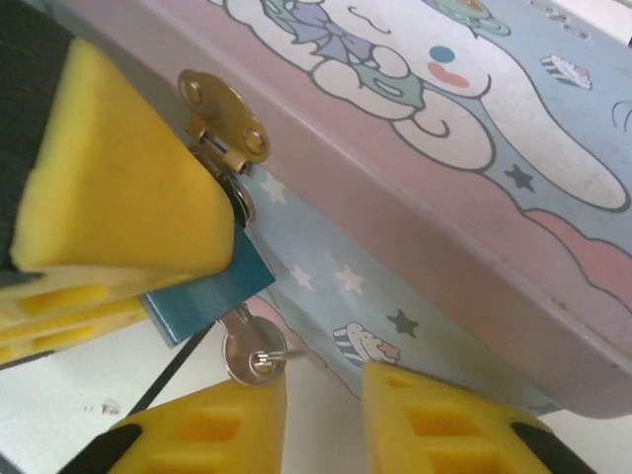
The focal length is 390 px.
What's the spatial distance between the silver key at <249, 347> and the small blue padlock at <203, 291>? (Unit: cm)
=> 1.9 cm.
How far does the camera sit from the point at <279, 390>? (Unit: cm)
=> 8.4 cm.
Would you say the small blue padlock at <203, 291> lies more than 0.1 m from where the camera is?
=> No.
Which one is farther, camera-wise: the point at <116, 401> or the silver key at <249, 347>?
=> The point at <116, 401>.
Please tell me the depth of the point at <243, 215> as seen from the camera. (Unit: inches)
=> 3.5 in.
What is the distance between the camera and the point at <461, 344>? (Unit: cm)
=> 7.9 cm.
